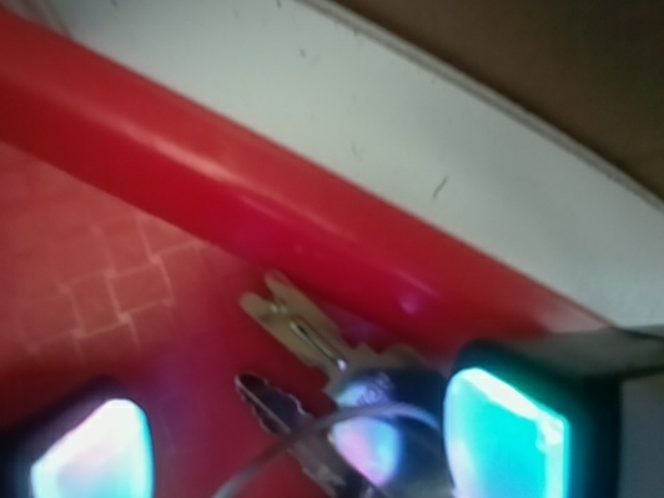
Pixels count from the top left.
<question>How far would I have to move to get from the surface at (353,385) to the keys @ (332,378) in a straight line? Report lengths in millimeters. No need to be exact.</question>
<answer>4</answer>
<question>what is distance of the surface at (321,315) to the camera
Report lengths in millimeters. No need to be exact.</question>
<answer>74</answer>
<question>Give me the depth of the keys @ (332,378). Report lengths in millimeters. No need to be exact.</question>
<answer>73</answer>
